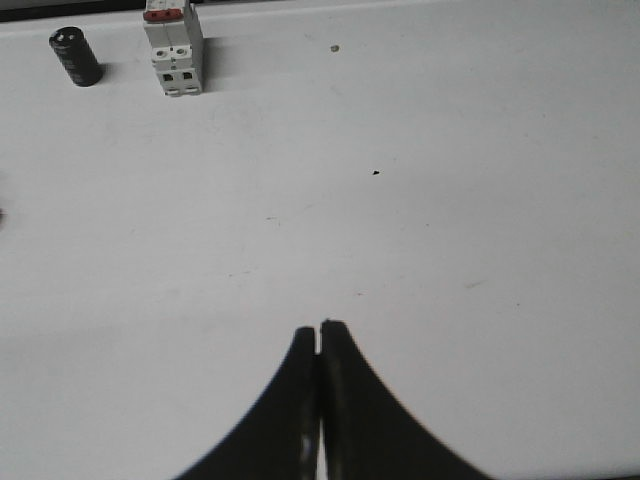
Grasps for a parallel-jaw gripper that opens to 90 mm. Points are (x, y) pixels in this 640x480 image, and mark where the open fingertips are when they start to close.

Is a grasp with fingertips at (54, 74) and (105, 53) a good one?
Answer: Yes

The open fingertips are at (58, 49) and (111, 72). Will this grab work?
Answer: Yes

